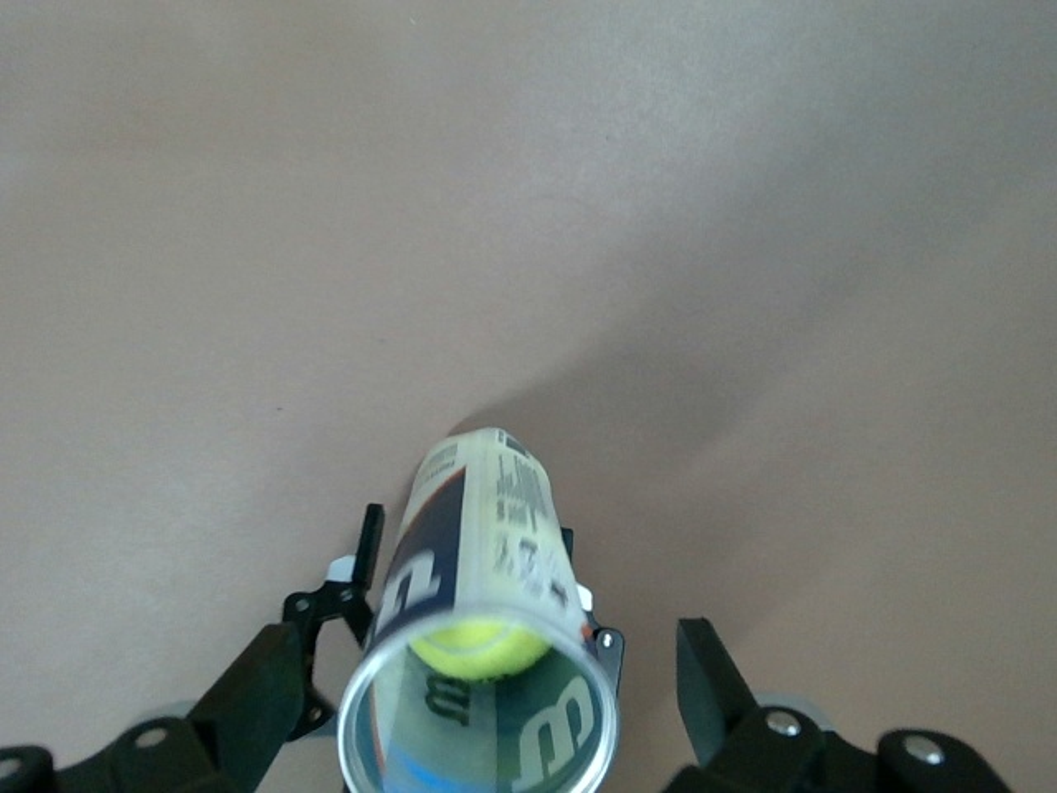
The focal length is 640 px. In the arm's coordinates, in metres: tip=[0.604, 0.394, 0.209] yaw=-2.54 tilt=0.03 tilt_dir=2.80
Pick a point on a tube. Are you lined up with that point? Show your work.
Tube: at (479, 529)
Going straight down, the gripper lands at: (496, 548)
Gap right in the picture: about -0.007 m
Gap up in the picture: about 0.001 m
Picture right, in the arm's axes = (cos(yaw), sin(yaw)) = (cos(-2.54), sin(-2.54)) = (-0.824, -0.566)
Picture up, in the arm's axes = (-sin(yaw), cos(yaw)) = (0.566, -0.824)
Move = gap right * picture right + gap up * picture up = -0.007 * (-0.824, -0.566) + 0.001 * (0.566, -0.824) = (0.006, 0.003) m
Target = tip + move = (0.604, 0.394) + (0.006, 0.003) = (0.610, 0.397) m
Length of the move = sqrt(0.006^2 + 0.003^2) = 0.007 m
Lined up (within 0.02 m)? 0.007 < 0.02, so yes
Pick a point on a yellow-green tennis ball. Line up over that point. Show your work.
Yellow-green tennis ball: at (479, 648)
Going straight down, the gripper lands at: (496, 548)
Gap right in the picture: about -0.008 m
Gap up in the picture: about -0.050 m
Picture right, in the arm's axes = (cos(yaw), sin(yaw)) = (cos(-2.54), sin(-2.54)) = (-0.824, -0.566)
Picture up, in the arm's axes = (-sin(yaw), cos(yaw)) = (0.566, -0.824)
Move = gap right * picture right + gap up * picture up = -0.008 * (-0.824, -0.566) + (-0.050) * (0.566, -0.824) = (-0.022, 0.046) m
Target = tip + move = (0.604, 0.394) + (-0.022, 0.046) = (0.582, 0.440) m
Length of the move = sqrt((-0.022)^2 + 0.046^2) = 0.051 m
Lined up before the move (within 0.02 m)? 0.051 >= 0.02, so no
